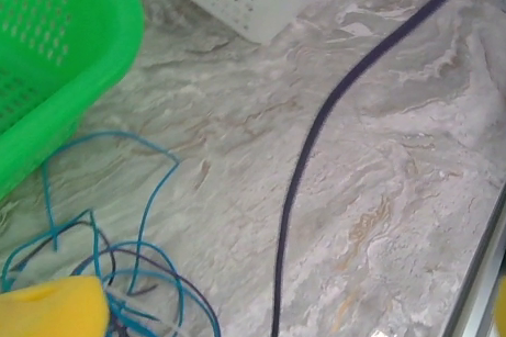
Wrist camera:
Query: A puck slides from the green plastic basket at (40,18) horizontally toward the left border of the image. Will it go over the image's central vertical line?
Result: No.
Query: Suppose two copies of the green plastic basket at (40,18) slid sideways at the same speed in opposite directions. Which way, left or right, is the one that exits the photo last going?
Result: Right.
